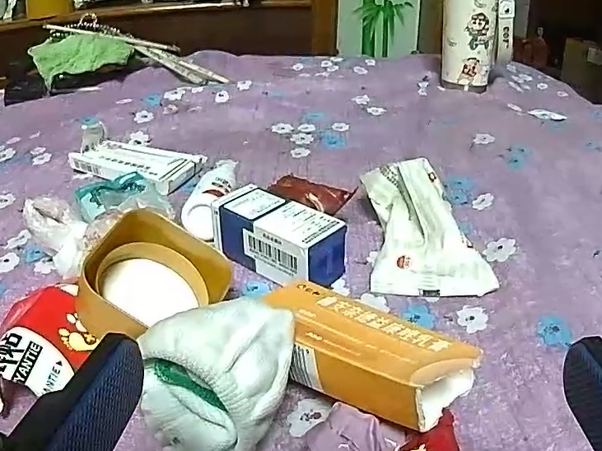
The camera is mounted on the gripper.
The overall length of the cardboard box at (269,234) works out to 8.1 cm.
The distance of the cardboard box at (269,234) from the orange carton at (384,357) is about 10.6 cm.
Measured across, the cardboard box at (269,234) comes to 4.6 cm.
